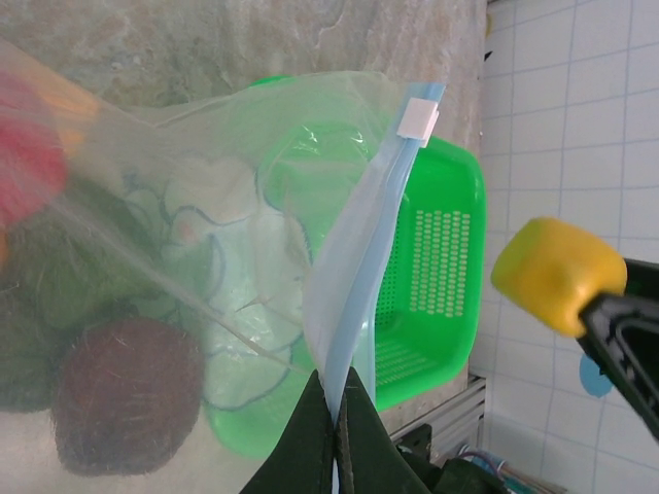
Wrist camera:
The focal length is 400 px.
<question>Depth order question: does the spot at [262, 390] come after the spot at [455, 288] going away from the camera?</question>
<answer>nope</answer>
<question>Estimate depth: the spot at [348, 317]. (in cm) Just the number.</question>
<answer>9.9</answer>
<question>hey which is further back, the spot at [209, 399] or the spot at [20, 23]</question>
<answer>spot at [209, 399]</answer>
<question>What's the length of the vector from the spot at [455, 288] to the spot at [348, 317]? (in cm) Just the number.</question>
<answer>43.5</answer>
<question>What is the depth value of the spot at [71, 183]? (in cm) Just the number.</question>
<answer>27.3</answer>
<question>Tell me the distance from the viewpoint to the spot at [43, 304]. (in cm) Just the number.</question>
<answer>26.7</answer>
